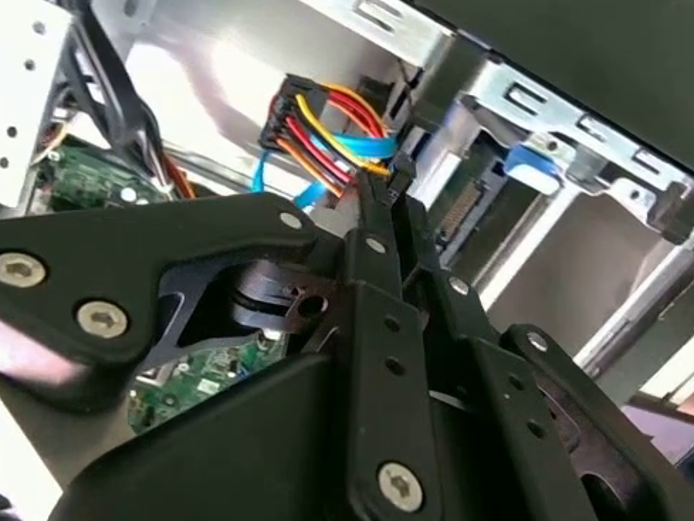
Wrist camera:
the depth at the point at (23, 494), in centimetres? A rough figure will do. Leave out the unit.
7
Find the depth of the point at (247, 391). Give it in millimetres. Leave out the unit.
76
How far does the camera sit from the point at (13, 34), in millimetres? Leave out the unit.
139
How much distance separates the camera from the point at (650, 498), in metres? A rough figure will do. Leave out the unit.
0.09
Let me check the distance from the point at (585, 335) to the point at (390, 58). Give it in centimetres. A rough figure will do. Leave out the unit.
17
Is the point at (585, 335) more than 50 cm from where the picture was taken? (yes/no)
No.
